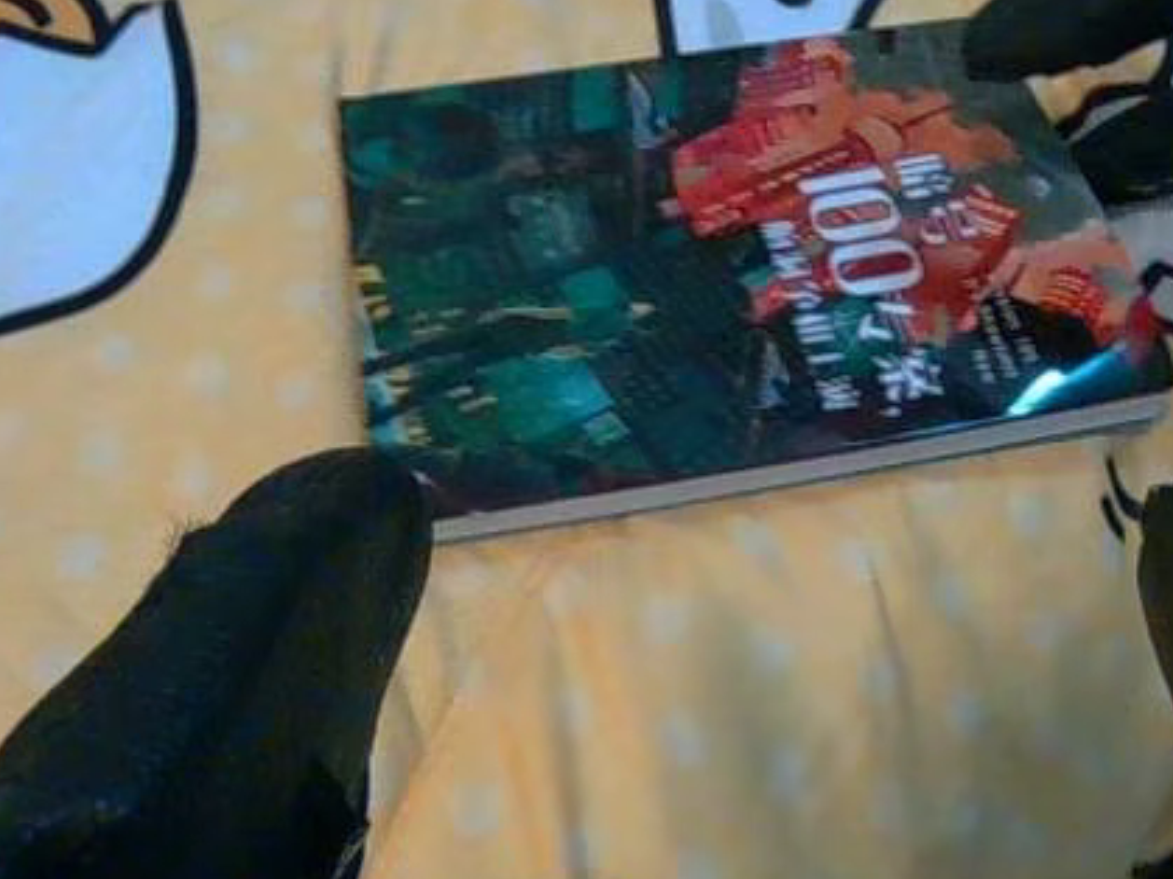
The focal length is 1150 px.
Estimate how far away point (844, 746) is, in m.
0.258
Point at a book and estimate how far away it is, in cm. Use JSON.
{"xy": [824, 258], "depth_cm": 30.5}
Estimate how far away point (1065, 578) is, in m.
0.286
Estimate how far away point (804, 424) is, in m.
0.282
